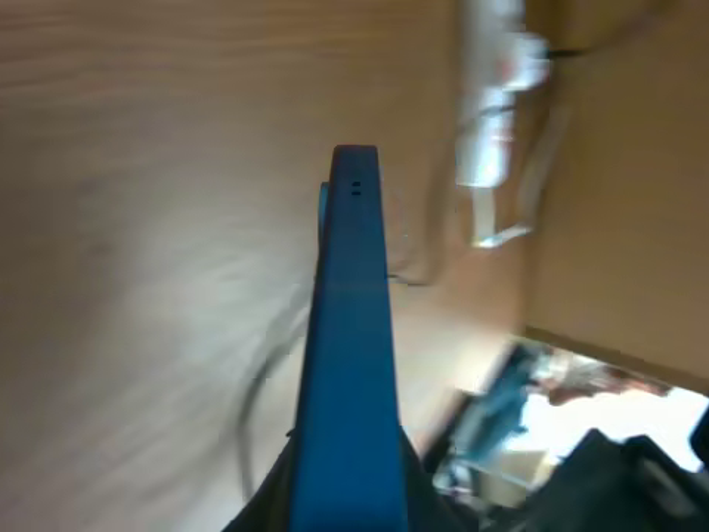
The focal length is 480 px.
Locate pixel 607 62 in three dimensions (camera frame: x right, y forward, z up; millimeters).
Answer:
(397, 741, 318)

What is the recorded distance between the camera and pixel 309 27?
276 millimetres

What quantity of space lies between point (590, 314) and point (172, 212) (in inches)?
34.58

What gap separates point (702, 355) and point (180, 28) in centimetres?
94.6

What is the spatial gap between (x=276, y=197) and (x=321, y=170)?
1.71 inches

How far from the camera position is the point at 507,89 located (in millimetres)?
449

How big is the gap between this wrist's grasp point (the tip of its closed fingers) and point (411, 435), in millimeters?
489

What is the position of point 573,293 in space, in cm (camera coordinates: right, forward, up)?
(42.2, 91.5, -5.3)

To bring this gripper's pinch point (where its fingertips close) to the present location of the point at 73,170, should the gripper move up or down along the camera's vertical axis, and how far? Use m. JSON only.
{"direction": "up", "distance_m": 0.070}

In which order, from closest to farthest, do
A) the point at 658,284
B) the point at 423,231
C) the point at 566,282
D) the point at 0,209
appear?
1. the point at 0,209
2. the point at 423,231
3. the point at 658,284
4. the point at 566,282

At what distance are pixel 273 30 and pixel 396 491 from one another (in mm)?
250

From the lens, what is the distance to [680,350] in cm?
83.5

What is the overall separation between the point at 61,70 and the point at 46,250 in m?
0.07

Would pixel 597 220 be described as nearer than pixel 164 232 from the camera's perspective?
No

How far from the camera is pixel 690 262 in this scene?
30.34 inches

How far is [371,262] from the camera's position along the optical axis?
101 millimetres

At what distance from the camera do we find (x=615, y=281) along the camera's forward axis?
85.8cm

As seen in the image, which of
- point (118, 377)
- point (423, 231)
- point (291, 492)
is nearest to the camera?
point (291, 492)

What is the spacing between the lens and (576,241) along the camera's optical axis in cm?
87.3

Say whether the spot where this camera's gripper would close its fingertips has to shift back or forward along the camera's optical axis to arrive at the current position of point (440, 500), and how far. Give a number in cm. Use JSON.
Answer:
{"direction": "back", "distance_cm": 3.1}

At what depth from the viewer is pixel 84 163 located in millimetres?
187

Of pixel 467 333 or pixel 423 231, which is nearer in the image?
pixel 423 231

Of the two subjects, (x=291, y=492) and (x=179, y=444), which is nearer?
(x=291, y=492)

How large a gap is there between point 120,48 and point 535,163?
0.70 m

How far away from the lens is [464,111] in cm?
48.7

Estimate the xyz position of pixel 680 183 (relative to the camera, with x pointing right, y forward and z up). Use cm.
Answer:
(51.0, 73.8, 12.8)

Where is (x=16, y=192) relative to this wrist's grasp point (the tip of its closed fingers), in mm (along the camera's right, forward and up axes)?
(-120, 74, 60)
